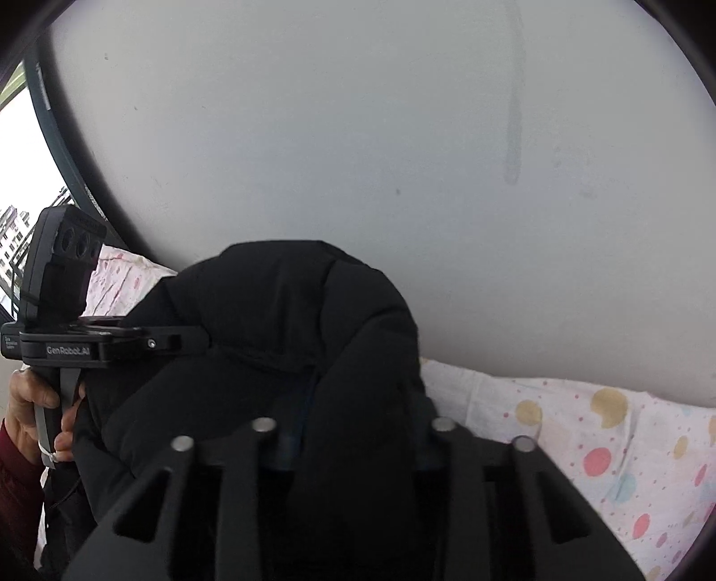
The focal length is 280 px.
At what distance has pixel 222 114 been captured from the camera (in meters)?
0.218

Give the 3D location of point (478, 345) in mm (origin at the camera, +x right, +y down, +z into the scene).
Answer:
(132, 54, 274)

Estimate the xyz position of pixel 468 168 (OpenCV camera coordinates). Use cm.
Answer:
(8.1, -9.1, 17.2)

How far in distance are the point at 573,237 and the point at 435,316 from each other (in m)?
0.158

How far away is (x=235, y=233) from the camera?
1.096ft

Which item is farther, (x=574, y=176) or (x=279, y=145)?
(x=279, y=145)

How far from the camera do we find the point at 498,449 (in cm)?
6.4

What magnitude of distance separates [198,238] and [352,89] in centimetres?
33.9

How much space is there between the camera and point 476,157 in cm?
16.3

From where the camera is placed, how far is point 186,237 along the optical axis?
0.396m

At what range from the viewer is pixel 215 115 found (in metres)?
0.221

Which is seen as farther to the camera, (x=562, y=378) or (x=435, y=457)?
(x=562, y=378)

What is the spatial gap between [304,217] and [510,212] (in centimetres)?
19.2

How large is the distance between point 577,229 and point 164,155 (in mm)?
500

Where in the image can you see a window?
[18, 179]

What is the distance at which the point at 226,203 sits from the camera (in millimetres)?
306

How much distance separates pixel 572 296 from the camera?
19.1 centimetres

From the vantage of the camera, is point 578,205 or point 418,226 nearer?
point 578,205
